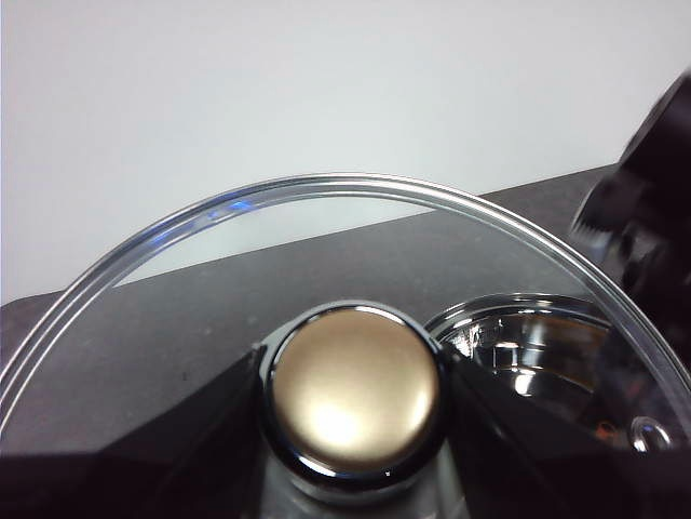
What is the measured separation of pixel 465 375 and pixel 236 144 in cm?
72.2

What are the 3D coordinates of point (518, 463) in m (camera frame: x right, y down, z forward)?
(0.027, 0.033, 0.081)

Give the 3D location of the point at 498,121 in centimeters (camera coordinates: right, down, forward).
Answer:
(25.1, -24.0, 85.4)

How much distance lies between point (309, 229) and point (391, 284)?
0.215 metres

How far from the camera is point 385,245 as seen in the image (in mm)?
836

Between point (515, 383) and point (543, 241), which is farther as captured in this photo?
point (515, 383)

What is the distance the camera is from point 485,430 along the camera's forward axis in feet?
0.310

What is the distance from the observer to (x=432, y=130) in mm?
833

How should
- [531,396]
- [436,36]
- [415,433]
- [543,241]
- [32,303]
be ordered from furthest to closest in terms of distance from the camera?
[32,303], [436,36], [531,396], [543,241], [415,433]

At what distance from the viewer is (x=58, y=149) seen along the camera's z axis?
0.713 metres

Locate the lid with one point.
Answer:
(325, 207)

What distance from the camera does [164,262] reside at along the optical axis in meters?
0.855

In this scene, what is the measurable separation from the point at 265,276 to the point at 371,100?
0.333m

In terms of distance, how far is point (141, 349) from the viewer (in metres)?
0.701

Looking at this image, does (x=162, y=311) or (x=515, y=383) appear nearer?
(x=515, y=383)

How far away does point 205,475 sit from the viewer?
0.282 ft

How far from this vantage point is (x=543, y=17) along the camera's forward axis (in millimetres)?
770

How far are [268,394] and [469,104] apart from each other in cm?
80.5
